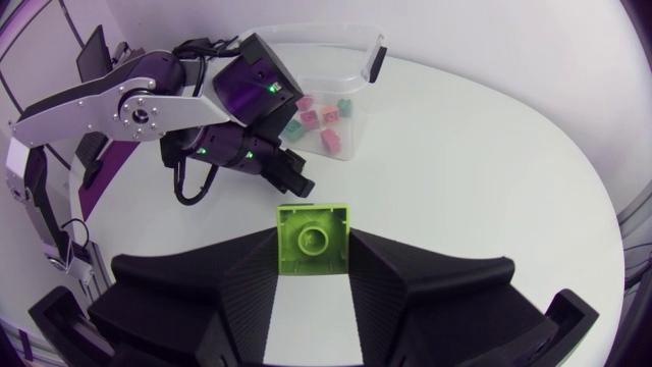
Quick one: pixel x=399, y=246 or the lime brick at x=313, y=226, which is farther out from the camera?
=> lime brick at x=313, y=226
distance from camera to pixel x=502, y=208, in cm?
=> 28.3
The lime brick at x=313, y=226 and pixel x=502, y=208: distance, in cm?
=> 35.7
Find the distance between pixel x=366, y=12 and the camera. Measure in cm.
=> 50.8
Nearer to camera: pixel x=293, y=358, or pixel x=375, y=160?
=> pixel x=293, y=358
